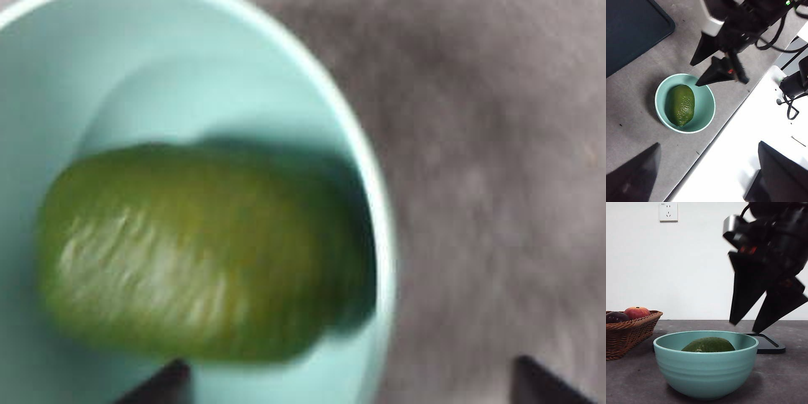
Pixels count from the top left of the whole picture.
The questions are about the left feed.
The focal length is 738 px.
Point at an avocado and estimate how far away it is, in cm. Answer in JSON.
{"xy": [194, 255], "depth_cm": 15.2}
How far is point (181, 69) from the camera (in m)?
0.182
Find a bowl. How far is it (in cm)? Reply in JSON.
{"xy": [7, 74], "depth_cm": 16.9}
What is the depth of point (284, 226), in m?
0.156
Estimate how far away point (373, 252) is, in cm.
17.4
